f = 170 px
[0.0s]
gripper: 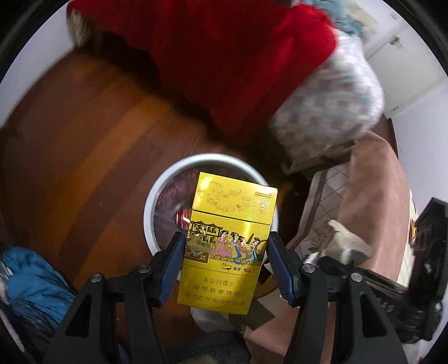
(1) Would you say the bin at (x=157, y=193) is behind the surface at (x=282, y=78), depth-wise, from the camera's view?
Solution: no
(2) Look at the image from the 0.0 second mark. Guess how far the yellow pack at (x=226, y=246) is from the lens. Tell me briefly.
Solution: Around 10.2 cm.
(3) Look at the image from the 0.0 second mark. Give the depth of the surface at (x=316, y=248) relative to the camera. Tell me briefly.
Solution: About 33.9 cm from the camera.
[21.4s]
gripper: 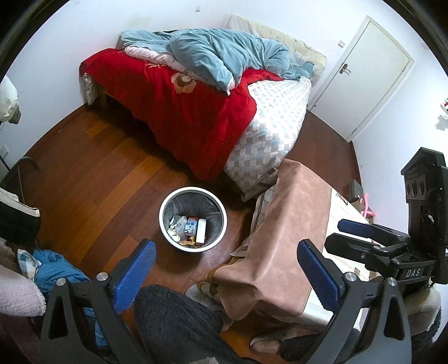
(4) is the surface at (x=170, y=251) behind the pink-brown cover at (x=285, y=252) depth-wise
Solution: yes
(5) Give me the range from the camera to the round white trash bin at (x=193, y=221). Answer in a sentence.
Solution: The depth is 74.7 cm.
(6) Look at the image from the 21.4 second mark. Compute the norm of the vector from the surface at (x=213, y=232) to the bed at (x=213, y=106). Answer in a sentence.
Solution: I get 51.3 cm.
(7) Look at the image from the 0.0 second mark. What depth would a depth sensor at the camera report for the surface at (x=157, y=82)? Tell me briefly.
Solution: 60.6 cm from the camera.
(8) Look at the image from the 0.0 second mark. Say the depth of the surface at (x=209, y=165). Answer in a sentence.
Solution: I'd say 32.1 cm.
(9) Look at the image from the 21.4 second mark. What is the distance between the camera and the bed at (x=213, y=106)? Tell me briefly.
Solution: Around 64.6 cm.
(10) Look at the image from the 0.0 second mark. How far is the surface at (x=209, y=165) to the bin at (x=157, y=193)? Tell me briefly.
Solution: Estimated: 11.1 cm.
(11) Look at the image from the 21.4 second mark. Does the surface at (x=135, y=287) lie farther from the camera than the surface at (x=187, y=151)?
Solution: no
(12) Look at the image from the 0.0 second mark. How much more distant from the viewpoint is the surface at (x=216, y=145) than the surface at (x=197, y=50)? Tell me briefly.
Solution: Roughly 26.7 cm.
